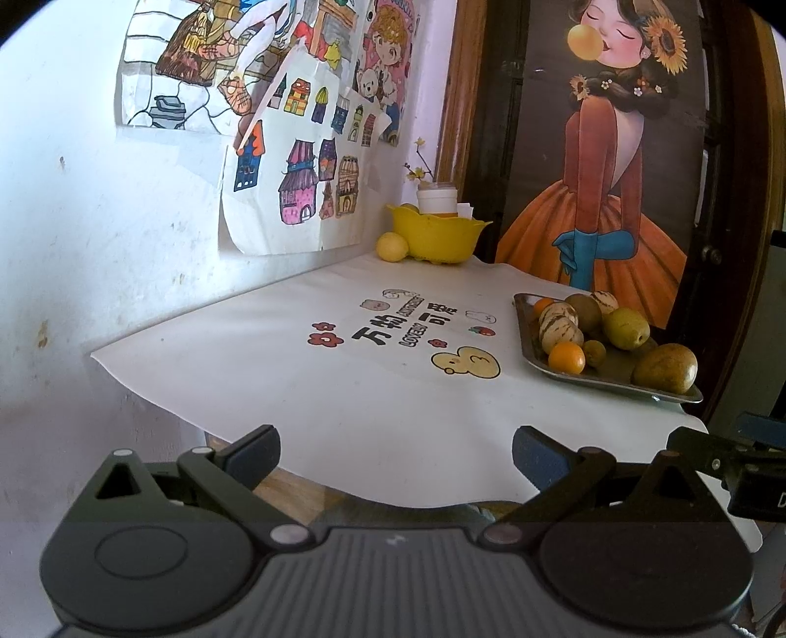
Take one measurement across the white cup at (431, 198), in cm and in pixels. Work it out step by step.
Real span ~ 7.8 cm
Edges: (417, 198), (457, 198)
Span in pixels = 457 - 417 = 40 px
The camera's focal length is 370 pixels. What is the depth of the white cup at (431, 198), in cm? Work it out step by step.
Depth = focal length * real span / span in pixels = 370 * 7.8 / 40 = 72.2 cm
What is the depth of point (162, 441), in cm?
29.9
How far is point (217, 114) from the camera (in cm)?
26.8
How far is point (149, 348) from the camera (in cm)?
23.7
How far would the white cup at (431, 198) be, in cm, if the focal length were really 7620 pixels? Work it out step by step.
Depth = focal length * real span / span in pixels = 7620 * 7.8 / 40 = 1485.9 cm
